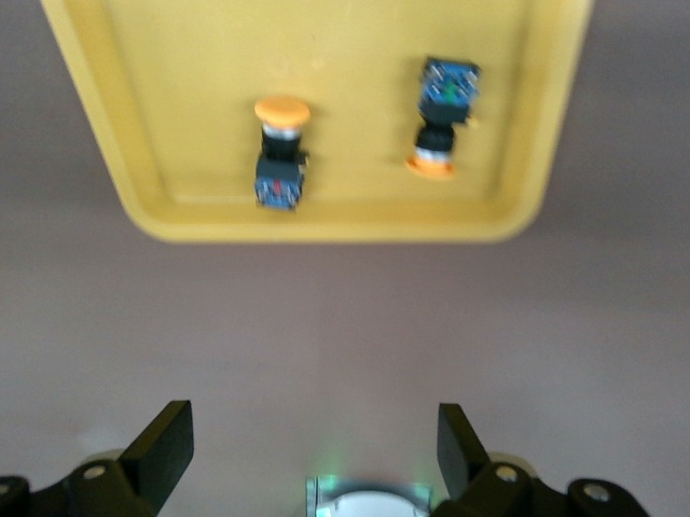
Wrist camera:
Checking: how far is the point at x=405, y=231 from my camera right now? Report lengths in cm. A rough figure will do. Looks like 34 cm.
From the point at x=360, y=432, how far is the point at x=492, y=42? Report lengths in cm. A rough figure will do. ~48 cm
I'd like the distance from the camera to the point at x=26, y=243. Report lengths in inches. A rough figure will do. Its depth is about 16 in.
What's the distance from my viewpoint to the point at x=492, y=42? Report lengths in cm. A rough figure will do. It's roughly 28 cm from the lens.
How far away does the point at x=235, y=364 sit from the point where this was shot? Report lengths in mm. 492 mm or so.
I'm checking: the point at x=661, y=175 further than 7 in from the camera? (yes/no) Yes
